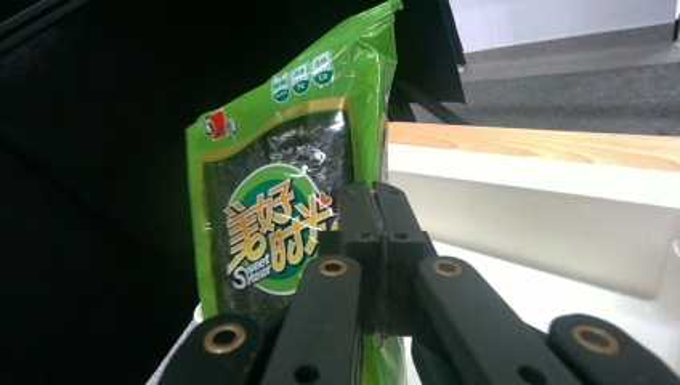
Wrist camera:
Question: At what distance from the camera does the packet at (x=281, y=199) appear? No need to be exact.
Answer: 14 centimeters.

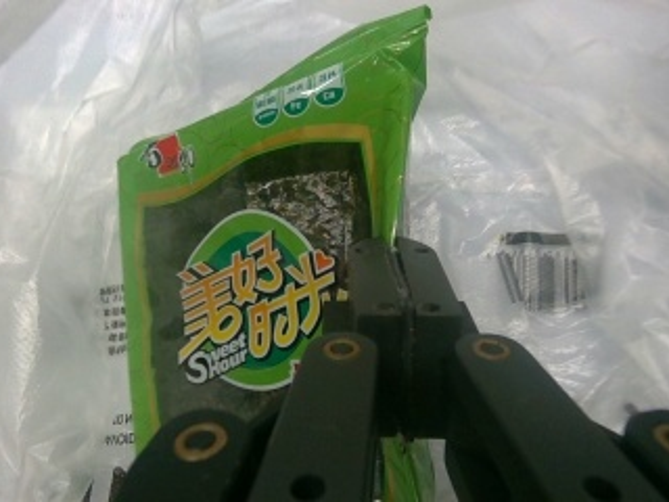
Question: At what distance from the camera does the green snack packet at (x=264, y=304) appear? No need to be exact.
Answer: 13 centimeters.

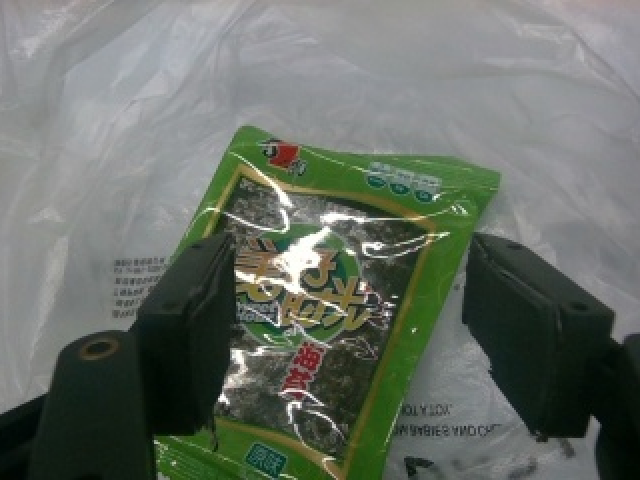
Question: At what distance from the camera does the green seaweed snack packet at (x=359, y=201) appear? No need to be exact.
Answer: 17 centimeters.

